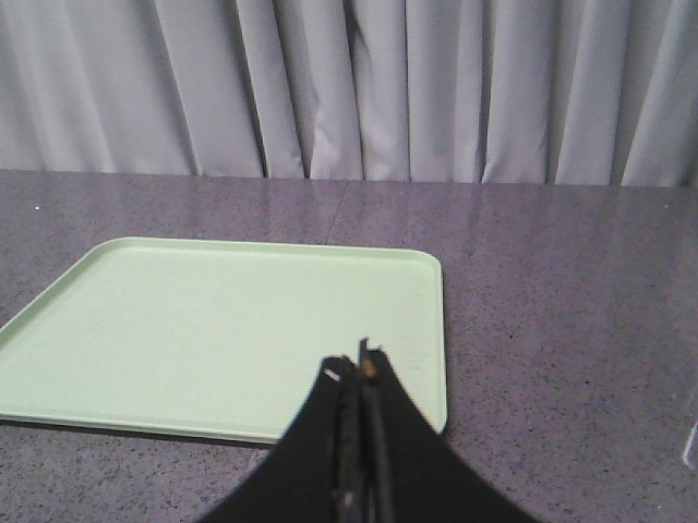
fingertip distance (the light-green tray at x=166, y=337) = 37.3 centimetres
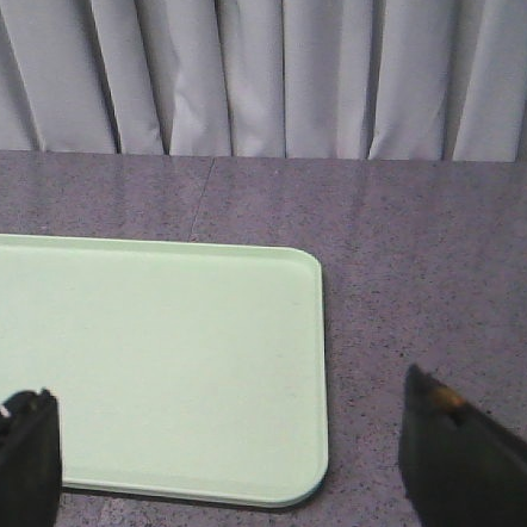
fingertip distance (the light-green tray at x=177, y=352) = 32.2 centimetres
